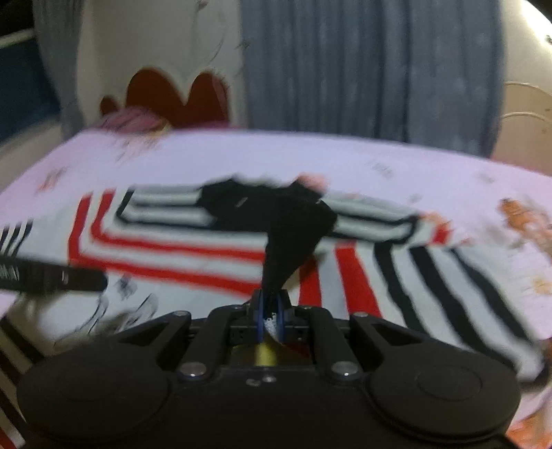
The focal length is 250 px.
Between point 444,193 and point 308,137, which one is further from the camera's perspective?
point 308,137

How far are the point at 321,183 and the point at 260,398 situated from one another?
30.8 centimetres

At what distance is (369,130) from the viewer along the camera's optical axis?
1.33m

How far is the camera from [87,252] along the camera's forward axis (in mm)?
243

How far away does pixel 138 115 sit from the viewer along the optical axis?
4.298 feet

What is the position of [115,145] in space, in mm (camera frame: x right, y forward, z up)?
(-402, 554, 237)

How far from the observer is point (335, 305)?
180 mm

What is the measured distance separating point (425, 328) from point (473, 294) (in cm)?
7.0

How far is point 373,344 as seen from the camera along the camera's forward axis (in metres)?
0.07

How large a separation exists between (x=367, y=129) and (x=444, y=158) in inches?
41.49

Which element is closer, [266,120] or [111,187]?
[111,187]

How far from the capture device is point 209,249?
0.24 meters

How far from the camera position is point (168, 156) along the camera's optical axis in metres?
0.45

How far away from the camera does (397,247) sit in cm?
22.1

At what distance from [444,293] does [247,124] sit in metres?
1.59

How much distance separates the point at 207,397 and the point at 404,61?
153.2 cm

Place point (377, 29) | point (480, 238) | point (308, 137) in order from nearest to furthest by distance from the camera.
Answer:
1. point (480, 238)
2. point (308, 137)
3. point (377, 29)

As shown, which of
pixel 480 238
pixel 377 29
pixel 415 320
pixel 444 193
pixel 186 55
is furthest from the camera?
pixel 186 55

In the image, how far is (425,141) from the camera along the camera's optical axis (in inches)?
45.91

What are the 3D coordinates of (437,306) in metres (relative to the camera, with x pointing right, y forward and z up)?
(0.130, 0.163, -0.055)

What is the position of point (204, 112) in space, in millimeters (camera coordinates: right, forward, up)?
(-439, 1548, 828)

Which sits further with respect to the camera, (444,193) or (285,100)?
(285,100)

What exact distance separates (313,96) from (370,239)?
1353mm
